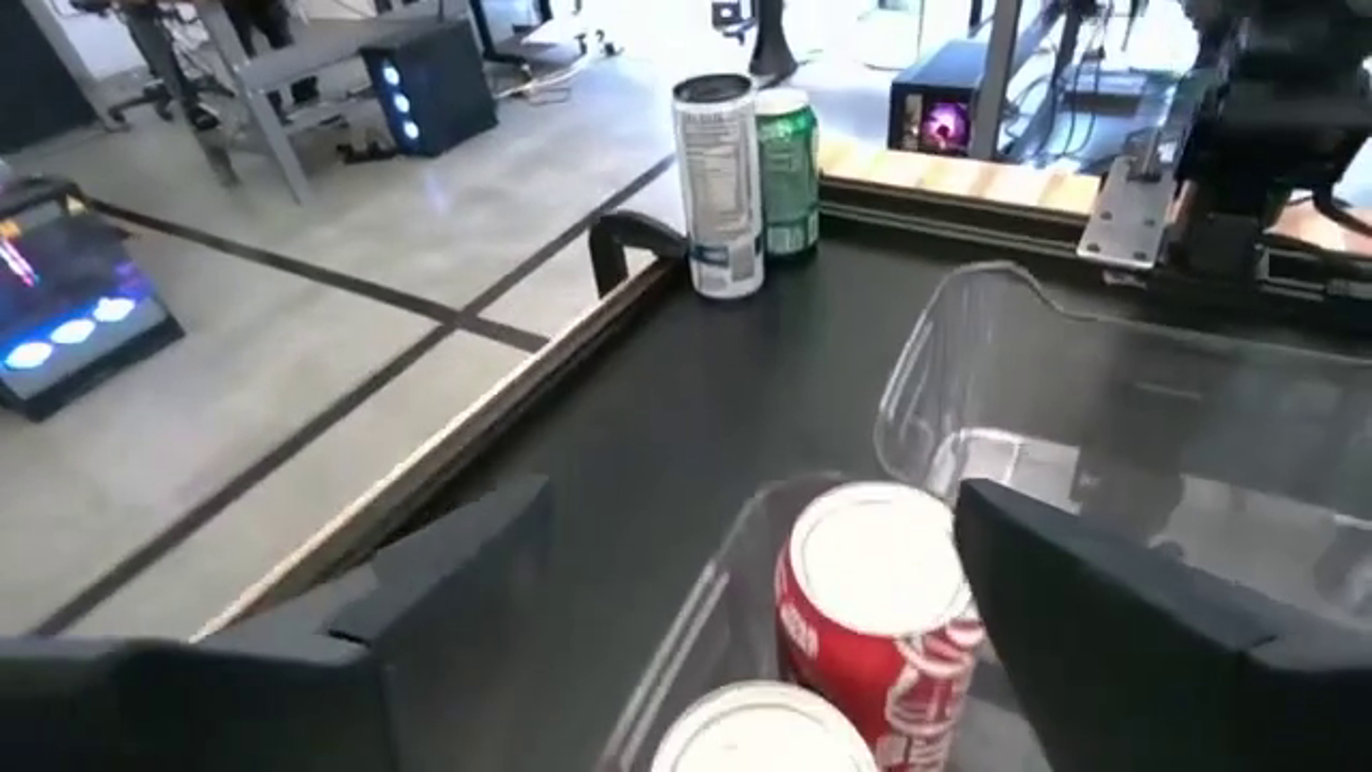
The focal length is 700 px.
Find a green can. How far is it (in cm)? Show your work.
Pixel: (787, 127)
Endpoints: (785, 88), (794, 259)
Size in pixels = √((794 - 785)² + (259 - 88)²) = 171 px
True size ≈ 13.1 cm
Depth = focal length × true size / size in pixels = 700 × 13.1 / 171 = 53.6 cm
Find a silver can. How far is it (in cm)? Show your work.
Pixel: (712, 97)
Endpoints: (713, 77), (725, 299)
Size in pixels = √((725 - 713)² + (299 - 77)²) = 222 px
True size ≈ 15.7 cm
Depth = focal length × true size / size in pixels = 700 × 15.7 / 222 = 49.5 cm
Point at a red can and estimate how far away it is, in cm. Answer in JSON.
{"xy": [880, 625], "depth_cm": 18.8}
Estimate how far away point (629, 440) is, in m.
0.440
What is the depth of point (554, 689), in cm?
32.0
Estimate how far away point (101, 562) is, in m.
1.495
